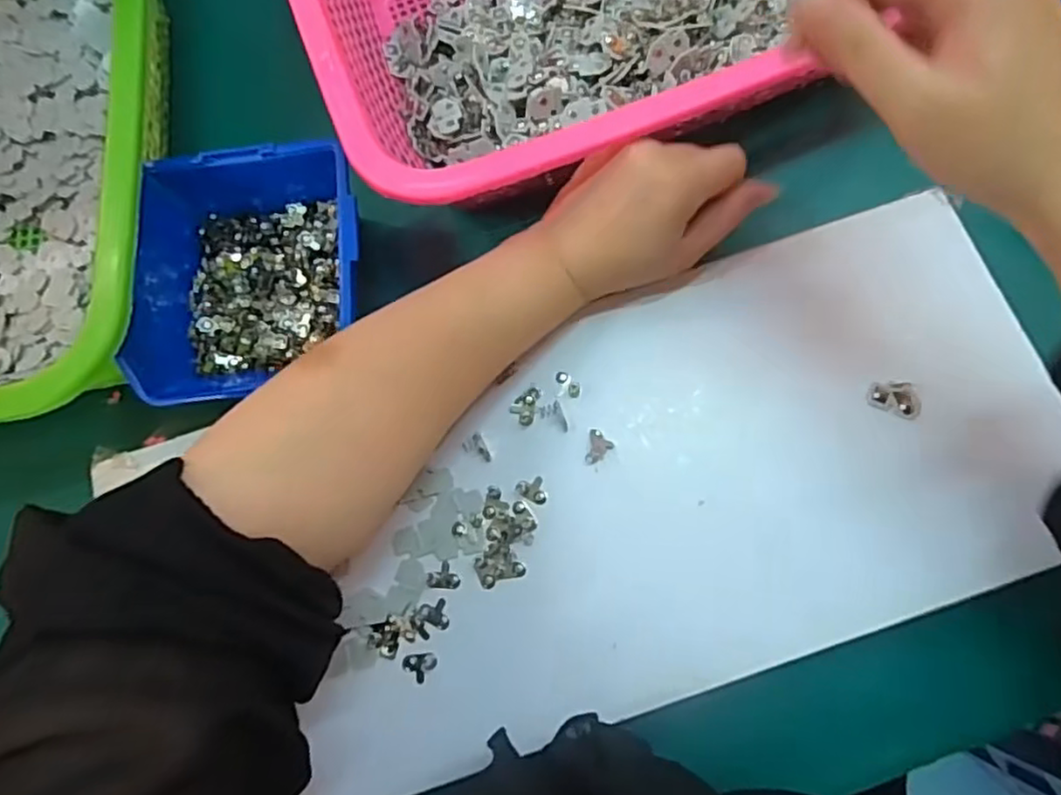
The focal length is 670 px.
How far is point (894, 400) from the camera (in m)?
0.344
